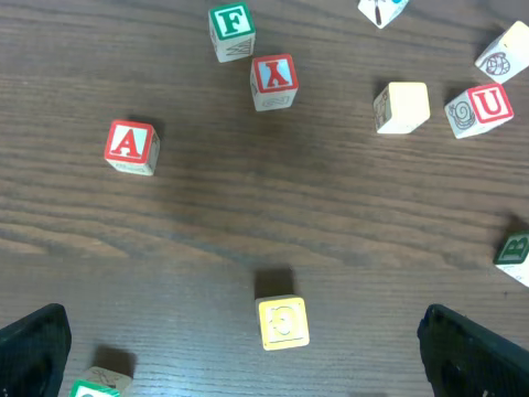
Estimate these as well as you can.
direction to move the yellow-faced cube at (281, 315) to reach the block at (515, 50), left or right: right
best vertical move in the frame to get away from the block at (515, 50): down
Along the image's vertical axis, the block at (515, 50) is displaced from the yellow-faced cube at (281, 315) in this direction: up.
